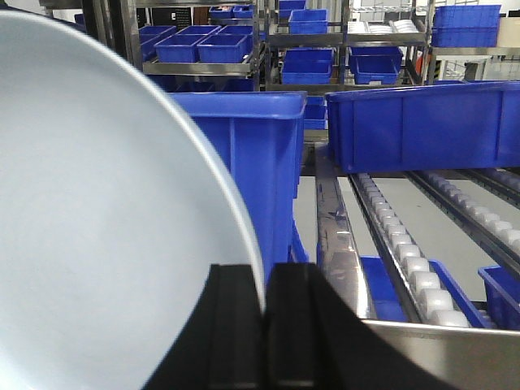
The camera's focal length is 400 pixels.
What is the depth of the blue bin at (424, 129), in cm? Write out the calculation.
Actual span ≈ 16.7 cm
Endpoints: (422, 87), (426, 169)
Apparent span = √((426 − 422)² + (169 − 87)²) = 82 px
Depth = focal length × actual span ÷ apparent span = 400 × 16.7 ÷ 82 = 81.5 cm
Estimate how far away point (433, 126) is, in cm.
80.9
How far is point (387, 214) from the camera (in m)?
0.57
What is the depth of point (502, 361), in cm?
24.4
